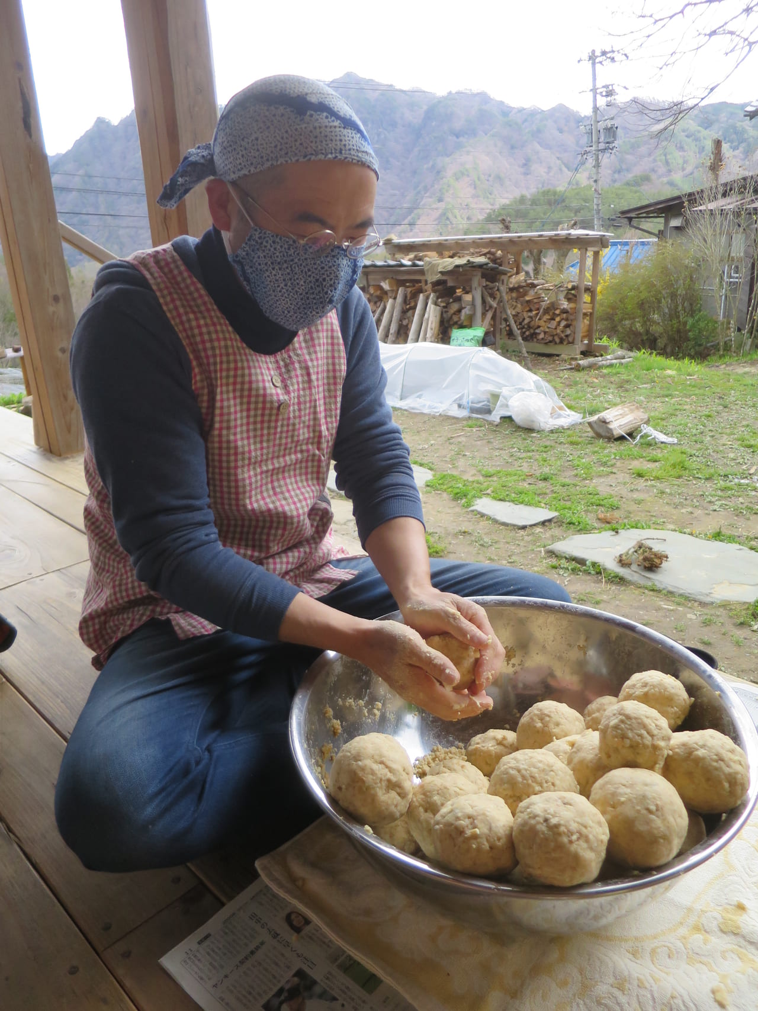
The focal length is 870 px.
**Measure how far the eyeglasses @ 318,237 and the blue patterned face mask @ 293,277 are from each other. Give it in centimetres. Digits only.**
5.2

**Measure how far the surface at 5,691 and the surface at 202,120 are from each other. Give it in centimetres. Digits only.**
95.0

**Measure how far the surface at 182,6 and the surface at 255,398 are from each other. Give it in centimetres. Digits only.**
76.8

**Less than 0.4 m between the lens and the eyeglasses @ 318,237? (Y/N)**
N

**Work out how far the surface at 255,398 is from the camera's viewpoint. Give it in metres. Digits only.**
1.008

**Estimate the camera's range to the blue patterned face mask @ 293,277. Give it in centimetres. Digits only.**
96.4

